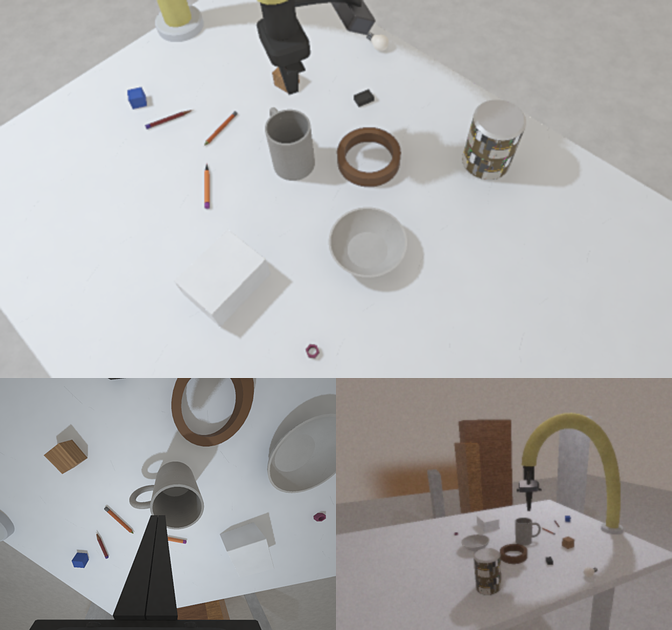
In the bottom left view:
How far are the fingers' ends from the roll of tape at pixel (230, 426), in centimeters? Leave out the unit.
16.3
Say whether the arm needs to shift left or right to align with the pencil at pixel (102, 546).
left
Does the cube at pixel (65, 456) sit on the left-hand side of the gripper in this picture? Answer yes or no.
Yes.
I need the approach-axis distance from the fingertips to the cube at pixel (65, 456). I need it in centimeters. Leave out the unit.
11.0
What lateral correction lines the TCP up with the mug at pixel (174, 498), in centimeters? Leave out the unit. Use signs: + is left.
-2.0
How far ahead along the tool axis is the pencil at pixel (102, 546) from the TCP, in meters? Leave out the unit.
0.133
